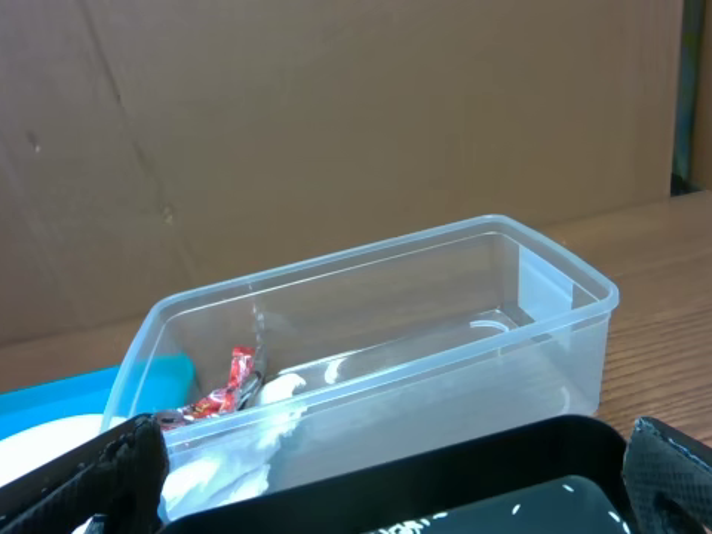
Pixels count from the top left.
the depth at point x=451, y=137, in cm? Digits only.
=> 58.1
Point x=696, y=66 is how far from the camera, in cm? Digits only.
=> 58.6
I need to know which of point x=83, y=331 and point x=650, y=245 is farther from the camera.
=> point x=83, y=331
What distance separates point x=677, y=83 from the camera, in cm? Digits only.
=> 58.4
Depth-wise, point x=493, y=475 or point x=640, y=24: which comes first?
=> point x=493, y=475
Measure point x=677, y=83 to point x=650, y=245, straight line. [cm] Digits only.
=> 23.1
